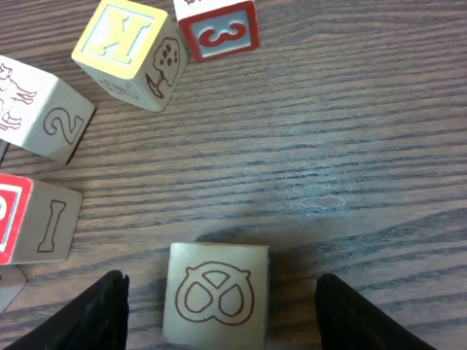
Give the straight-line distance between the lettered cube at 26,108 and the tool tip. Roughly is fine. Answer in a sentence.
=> The lettered cube at 26,108 lies roughly 99 mm from the fingertips.
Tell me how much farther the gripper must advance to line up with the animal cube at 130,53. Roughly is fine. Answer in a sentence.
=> Moving straight along its axis, the tool tip reaches the level of the animal cube at 130,53 after 51 mm.
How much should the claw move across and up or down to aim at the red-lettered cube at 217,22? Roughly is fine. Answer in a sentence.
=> The in-plane displacement between the gripper axis and the red-lettered cube at 217,22 amounts to 5 mm left and 74 mm up.
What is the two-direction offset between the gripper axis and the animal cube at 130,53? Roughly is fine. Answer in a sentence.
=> Before approaching the animal cube at 130,53, the arm must first move 37 mm left and 63 mm up.
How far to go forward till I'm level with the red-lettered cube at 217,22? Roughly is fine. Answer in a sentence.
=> Ignoring sideways offset, the red-lettered cube at 217,22 is ahead of the fingertips along the tool axis by 64 mm.
